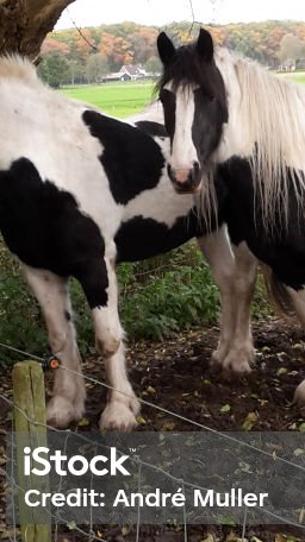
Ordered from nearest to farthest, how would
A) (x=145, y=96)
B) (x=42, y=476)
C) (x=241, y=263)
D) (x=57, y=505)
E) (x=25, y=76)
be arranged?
1. (x=42, y=476)
2. (x=57, y=505)
3. (x=25, y=76)
4. (x=241, y=263)
5. (x=145, y=96)

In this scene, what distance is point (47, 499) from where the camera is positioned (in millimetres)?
2371

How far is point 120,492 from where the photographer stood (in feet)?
13.4

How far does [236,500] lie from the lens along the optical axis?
3926 mm

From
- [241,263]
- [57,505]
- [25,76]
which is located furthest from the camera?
[241,263]

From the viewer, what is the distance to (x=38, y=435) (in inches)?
91.1

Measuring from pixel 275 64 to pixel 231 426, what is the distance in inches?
101

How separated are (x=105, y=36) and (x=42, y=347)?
122 inches

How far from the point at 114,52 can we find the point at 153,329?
259 centimetres

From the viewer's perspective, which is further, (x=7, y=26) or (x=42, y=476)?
(x=7, y=26)

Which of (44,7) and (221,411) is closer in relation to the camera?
(221,411)

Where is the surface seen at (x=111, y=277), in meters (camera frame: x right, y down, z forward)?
(-0.23, 0.04, 4.64)

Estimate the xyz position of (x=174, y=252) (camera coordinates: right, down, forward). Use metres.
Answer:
(0.23, -0.19, 8.77)

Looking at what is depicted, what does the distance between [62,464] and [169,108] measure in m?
1.90

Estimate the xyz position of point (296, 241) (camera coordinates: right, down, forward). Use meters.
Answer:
(0.77, -0.16, 4.48)

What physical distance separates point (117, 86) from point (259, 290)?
8.15 feet

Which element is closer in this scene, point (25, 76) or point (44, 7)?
point (25, 76)

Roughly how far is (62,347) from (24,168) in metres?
1.09

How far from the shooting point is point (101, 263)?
459cm

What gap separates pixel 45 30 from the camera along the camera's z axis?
6.27m

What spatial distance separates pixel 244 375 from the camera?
215 inches

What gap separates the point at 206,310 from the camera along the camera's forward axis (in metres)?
7.28

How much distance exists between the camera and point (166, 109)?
4.21m
